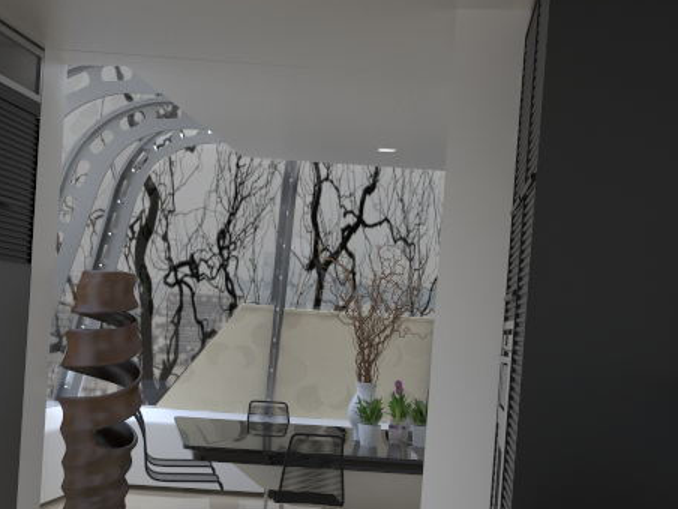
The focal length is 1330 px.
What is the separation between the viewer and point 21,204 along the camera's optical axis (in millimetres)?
6406

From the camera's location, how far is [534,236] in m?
4.08

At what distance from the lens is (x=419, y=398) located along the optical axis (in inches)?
497

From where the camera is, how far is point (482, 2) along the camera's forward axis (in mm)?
5439

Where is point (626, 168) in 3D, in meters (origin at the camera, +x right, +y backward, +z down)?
(0.83, -4.07, -0.24)

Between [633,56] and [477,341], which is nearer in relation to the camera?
[633,56]

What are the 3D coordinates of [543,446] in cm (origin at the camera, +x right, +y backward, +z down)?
(61, -404, 57)

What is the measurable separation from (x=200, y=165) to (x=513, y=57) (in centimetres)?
658

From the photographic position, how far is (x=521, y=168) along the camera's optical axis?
5.19 meters

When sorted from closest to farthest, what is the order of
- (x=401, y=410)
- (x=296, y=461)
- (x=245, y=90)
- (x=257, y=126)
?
1. (x=245, y=90)
2. (x=296, y=461)
3. (x=257, y=126)
4. (x=401, y=410)

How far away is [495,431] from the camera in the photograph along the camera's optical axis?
17.8ft

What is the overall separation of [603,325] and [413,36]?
2.42 metres

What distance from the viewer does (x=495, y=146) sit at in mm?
5519

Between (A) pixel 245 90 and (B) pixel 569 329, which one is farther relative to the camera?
(A) pixel 245 90

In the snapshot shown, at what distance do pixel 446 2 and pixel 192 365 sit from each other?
288 inches

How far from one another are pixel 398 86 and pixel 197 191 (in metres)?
4.89

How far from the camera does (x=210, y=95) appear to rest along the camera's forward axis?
25.9ft

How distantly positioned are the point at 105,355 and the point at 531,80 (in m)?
3.43

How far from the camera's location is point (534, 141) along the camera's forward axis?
4.47 m

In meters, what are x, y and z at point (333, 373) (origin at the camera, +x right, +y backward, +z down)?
(-0.05, -12.47, 1.11)

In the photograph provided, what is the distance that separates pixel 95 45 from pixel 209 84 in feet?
3.48

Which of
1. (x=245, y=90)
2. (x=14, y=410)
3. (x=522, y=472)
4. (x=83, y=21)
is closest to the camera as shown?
(x=522, y=472)

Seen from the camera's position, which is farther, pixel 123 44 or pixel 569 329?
pixel 123 44
